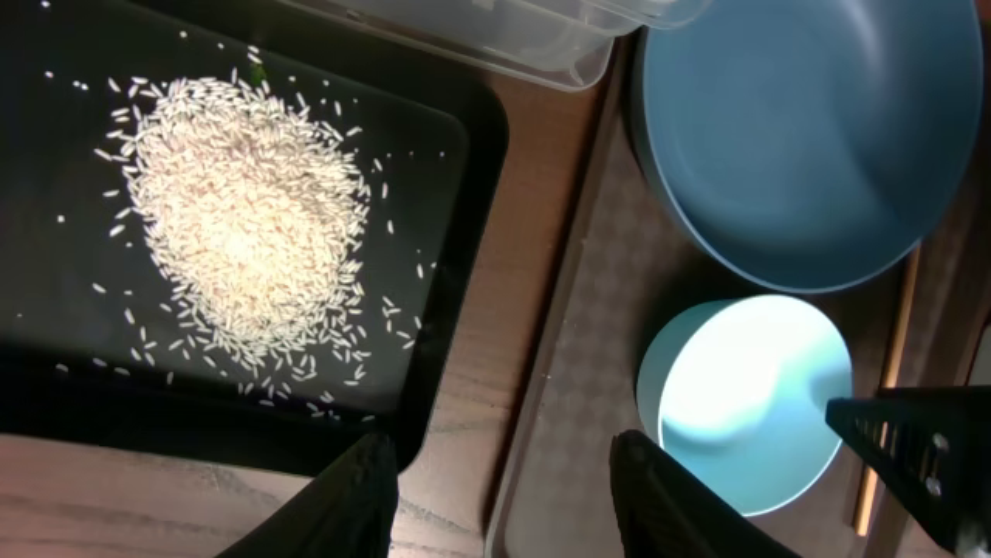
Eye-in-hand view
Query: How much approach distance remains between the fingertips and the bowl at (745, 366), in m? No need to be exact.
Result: 0.18m.
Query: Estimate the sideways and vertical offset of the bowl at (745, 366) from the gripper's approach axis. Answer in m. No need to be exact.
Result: Right 0.15m, down 0.11m.
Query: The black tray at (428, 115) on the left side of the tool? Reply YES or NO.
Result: YES.
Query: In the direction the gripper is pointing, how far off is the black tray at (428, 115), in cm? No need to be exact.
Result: 19cm.
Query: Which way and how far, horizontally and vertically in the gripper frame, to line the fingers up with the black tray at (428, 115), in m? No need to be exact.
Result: Left 0.03m, up 0.04m.
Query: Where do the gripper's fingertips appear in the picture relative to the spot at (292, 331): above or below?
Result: Below.
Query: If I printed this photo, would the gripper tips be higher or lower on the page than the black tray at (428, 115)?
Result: Lower.
